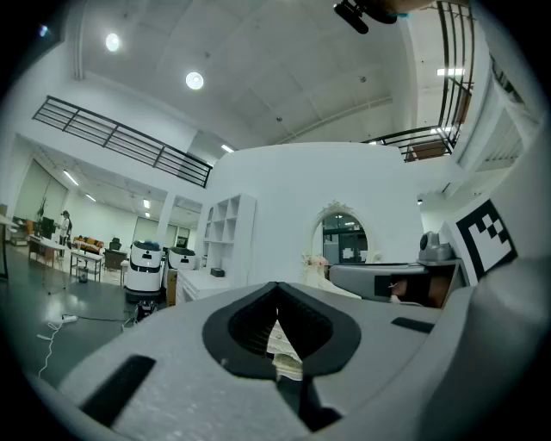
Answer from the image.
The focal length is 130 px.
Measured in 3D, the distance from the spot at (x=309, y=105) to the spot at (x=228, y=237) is 5.3 meters.
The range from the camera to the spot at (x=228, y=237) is 1.6 meters.
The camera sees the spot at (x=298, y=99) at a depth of 3.7 meters.
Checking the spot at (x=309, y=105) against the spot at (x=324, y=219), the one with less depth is the spot at (x=324, y=219).
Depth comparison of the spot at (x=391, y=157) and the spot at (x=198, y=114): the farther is the spot at (x=198, y=114).
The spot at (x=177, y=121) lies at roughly 3.0 meters from the camera.
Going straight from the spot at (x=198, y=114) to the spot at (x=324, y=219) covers 4.9 meters.
